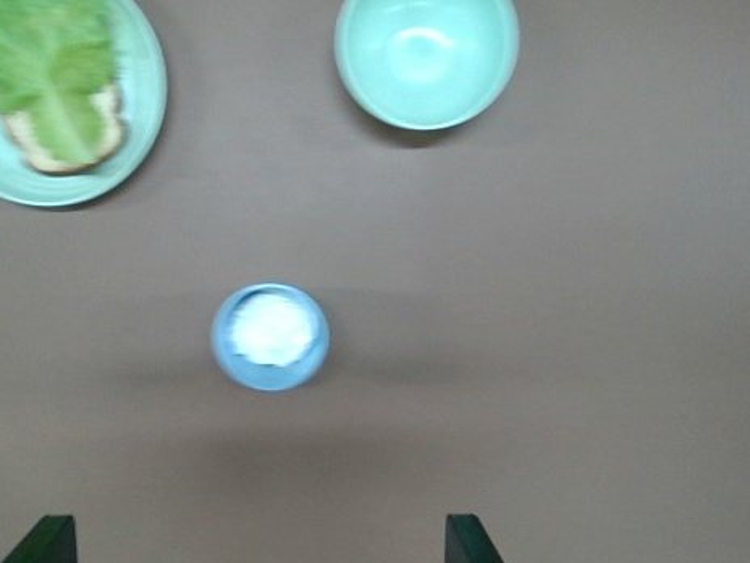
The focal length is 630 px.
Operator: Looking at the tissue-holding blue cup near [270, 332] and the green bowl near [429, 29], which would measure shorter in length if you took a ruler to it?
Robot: tissue-holding blue cup
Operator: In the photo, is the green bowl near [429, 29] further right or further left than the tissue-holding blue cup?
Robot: right
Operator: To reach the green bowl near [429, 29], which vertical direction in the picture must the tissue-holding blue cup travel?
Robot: up
